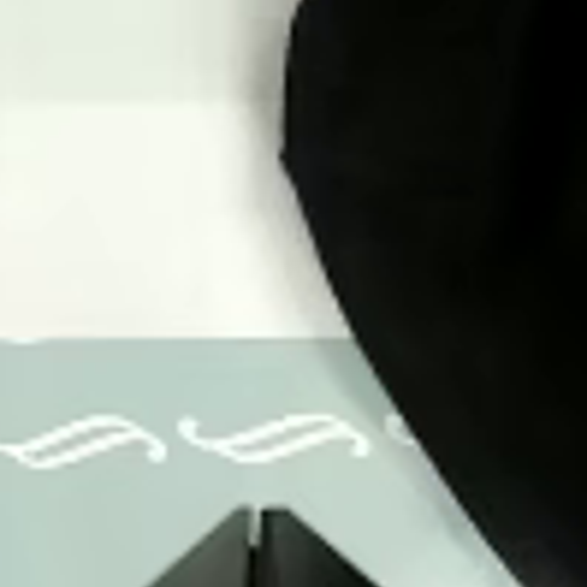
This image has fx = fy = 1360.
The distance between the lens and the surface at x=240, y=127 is nine inches.
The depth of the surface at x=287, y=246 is nine inches.
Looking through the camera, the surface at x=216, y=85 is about nine inches away.
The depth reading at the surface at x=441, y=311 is nine inches.
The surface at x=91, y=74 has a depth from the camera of nine inches.
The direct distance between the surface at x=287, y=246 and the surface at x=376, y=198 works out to one inch.
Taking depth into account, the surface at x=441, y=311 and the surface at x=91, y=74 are three inches apart.
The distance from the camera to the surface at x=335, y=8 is eight inches.
